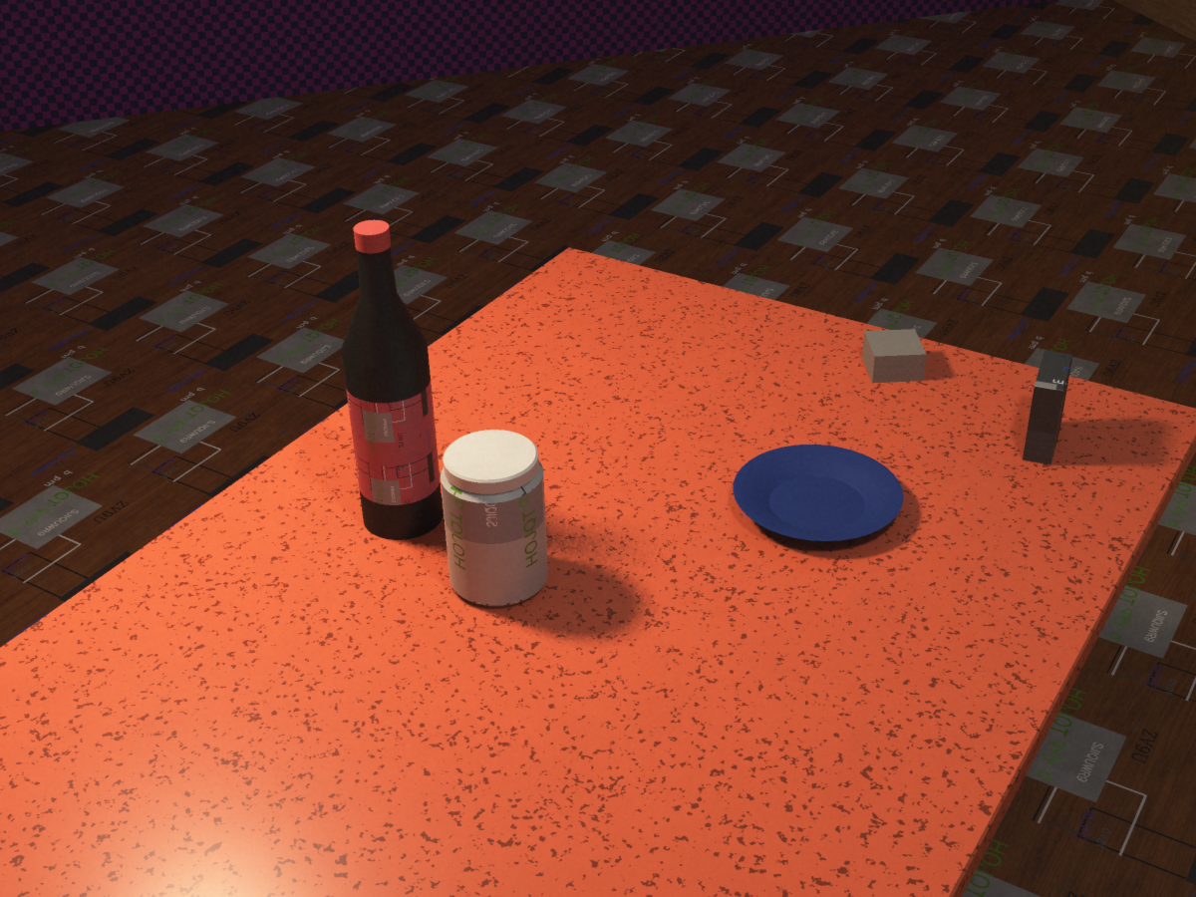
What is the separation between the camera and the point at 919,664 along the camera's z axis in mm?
1258

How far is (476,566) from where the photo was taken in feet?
4.277

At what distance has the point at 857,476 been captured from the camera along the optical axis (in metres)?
1.473

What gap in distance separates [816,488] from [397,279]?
222.2 cm

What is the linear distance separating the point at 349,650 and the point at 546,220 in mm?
2613

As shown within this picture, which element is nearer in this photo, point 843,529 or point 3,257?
point 843,529

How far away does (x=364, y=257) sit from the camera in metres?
1.285

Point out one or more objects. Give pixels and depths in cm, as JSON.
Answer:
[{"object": "jar", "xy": [494, 517], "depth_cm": 127.2}, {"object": "block", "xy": [894, 356], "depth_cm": 162.1}]

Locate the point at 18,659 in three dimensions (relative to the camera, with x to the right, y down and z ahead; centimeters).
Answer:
(-49.1, 17.9, 128.6)

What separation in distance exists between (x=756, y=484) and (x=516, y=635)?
0.303 m

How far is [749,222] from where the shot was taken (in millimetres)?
3759

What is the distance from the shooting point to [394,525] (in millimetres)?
1408

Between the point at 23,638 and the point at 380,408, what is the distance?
36.4 cm

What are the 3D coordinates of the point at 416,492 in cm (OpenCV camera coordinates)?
(-16.7, 4.1, 139.4)

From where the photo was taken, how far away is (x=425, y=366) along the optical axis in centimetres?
134.5

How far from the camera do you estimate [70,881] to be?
108.3cm

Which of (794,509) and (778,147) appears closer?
(794,509)

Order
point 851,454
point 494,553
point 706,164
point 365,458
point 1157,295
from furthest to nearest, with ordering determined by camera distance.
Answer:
point 706,164 → point 1157,295 → point 851,454 → point 365,458 → point 494,553
